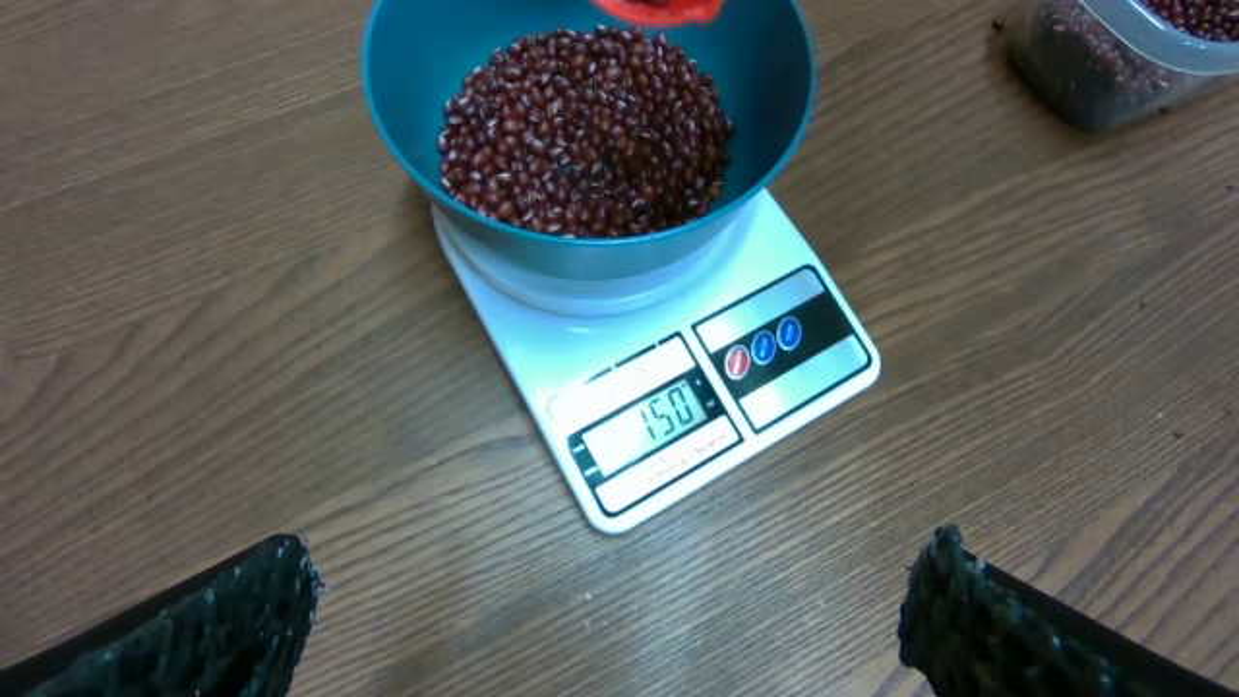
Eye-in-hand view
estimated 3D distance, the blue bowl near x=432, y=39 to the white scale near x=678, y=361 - 16.9 cm
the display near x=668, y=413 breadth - 2.0 cm
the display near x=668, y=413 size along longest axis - 5.1 cm
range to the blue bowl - 25.8 cm
